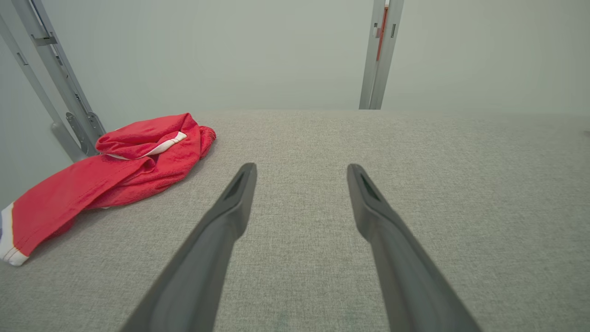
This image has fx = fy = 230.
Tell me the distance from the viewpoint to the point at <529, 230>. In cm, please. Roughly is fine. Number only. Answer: 21
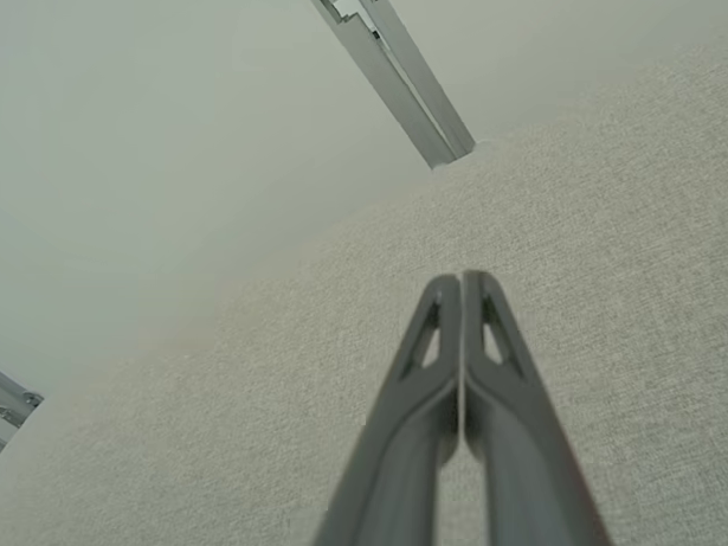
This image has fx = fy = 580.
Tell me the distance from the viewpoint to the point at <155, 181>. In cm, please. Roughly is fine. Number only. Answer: 90
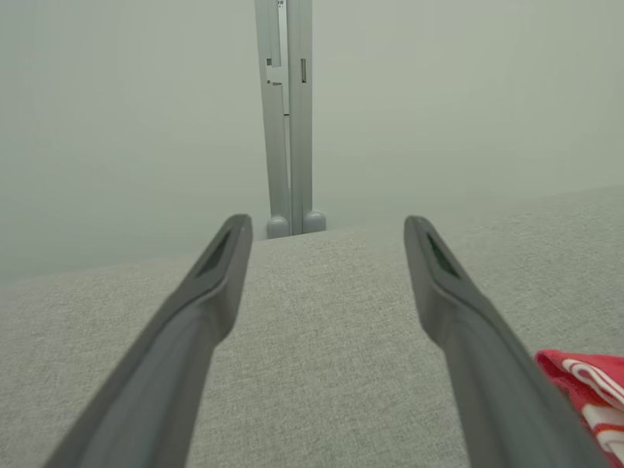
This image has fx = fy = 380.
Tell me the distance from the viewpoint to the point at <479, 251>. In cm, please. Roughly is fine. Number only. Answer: 33
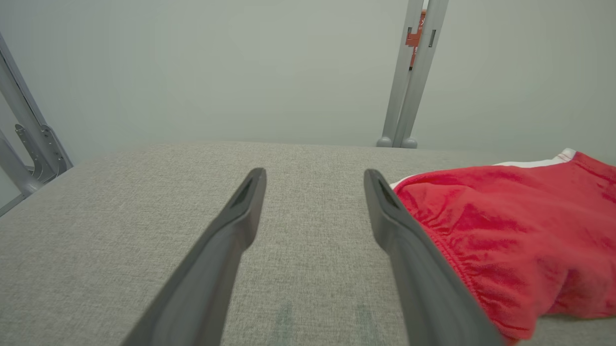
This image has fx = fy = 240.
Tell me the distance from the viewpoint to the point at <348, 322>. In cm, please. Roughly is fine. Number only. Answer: 15
